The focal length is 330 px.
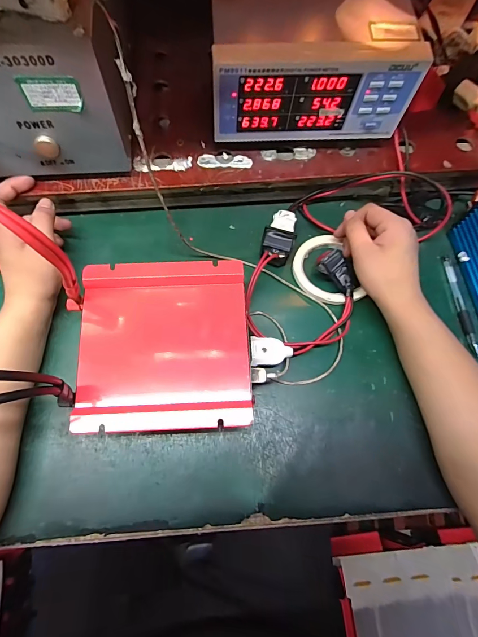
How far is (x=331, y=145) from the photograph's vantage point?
43.5 centimetres

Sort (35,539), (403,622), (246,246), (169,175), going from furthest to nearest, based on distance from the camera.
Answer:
(403,622) → (246,246) → (169,175) → (35,539)

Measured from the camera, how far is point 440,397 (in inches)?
13.26

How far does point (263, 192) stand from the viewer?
0.441 meters

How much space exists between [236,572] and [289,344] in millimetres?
383

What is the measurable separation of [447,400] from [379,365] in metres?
0.080

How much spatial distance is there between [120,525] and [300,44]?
0.502 meters

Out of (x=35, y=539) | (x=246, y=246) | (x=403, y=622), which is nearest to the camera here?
(x=35, y=539)

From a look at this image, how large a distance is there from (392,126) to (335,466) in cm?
39.0

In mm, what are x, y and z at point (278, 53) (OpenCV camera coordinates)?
(36, -250, 332)

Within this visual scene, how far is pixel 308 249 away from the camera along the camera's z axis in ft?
1.433

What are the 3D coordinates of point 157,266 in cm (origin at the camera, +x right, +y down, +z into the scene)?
(-8.7, -5.4, 35.3)

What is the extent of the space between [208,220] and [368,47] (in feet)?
0.792

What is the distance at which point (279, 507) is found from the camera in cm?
33.3

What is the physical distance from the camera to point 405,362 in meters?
0.378

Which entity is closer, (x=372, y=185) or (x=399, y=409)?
(x=399, y=409)

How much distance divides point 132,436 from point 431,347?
32.8 centimetres

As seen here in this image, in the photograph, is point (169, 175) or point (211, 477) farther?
point (169, 175)

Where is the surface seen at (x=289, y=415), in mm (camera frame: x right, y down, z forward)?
(56, 110, 370)

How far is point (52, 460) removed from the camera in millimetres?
338

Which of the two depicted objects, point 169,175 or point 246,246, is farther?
point 246,246

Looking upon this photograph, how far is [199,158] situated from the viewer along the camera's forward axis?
0.416 metres

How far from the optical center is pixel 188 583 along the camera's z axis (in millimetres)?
474
